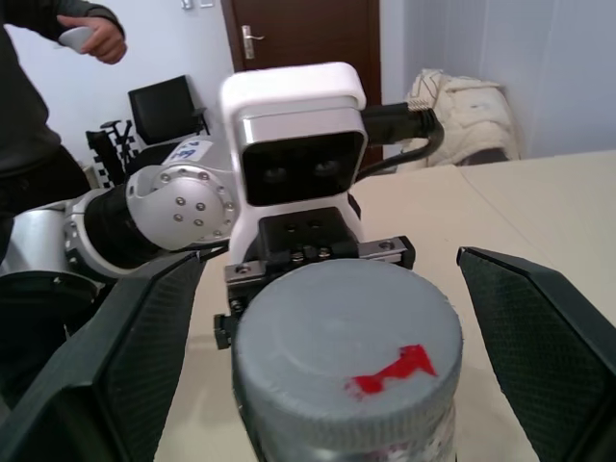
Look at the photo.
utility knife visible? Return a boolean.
false
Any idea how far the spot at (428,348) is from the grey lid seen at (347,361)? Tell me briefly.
Looks like 1.6 cm.
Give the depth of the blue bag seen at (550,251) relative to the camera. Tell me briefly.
I don't see a blue bag.
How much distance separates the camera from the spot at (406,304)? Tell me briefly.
It's roughly 7.8 cm from the lens.
